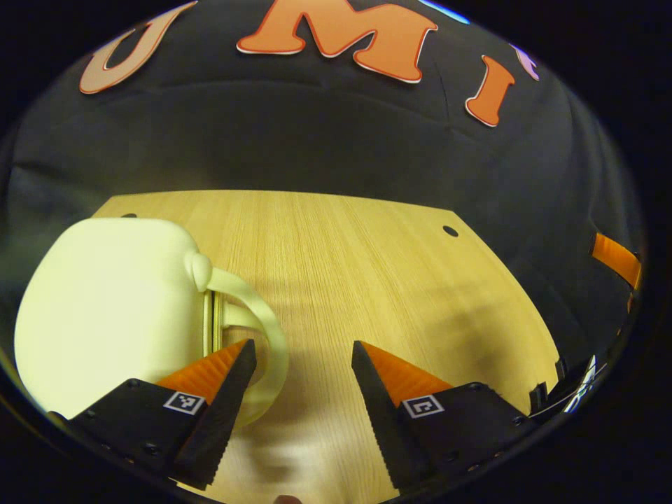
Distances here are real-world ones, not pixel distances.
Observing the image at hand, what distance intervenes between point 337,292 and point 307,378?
17.1 centimetres

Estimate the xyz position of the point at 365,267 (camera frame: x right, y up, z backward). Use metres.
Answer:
(0.059, -0.035, -0.435)

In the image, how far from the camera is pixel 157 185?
413 millimetres

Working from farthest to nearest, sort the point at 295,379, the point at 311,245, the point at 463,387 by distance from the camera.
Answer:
the point at 311,245 → the point at 295,379 → the point at 463,387

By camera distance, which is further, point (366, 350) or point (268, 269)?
point (268, 269)

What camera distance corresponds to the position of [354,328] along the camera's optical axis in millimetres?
321

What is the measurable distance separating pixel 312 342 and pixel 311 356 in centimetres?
2.4

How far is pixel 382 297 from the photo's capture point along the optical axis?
1.259 feet

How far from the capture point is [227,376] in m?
0.090

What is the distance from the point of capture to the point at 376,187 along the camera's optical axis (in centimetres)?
61.5

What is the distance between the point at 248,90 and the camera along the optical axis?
0.979 ft

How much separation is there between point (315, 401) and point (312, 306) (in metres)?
0.164

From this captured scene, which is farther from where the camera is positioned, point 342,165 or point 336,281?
point 342,165

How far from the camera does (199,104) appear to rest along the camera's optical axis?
0.287 meters

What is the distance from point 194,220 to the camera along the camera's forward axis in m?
0.434

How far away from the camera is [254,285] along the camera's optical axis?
346 mm

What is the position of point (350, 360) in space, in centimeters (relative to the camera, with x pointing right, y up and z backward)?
(2.4, -16.8, -27.6)

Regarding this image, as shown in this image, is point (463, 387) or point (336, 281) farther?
point (336, 281)

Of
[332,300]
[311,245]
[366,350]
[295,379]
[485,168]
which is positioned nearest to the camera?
[366,350]

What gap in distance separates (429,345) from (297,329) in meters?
0.221

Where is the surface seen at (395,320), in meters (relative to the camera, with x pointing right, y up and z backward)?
(0.101, -0.129, -0.350)

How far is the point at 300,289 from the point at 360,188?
0.391m

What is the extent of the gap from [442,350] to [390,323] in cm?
11.2
